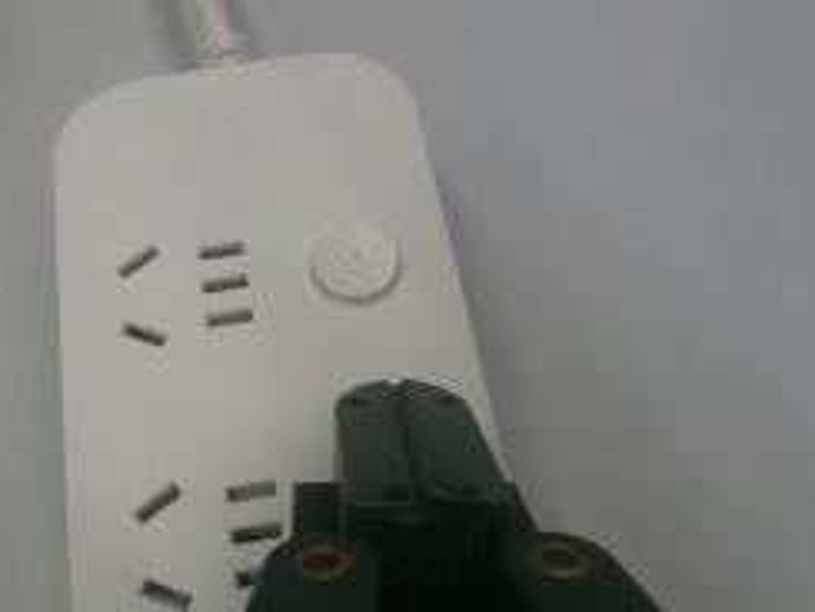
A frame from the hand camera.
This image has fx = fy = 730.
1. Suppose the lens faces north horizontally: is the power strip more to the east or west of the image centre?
west
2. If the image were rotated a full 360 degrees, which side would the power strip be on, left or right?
left
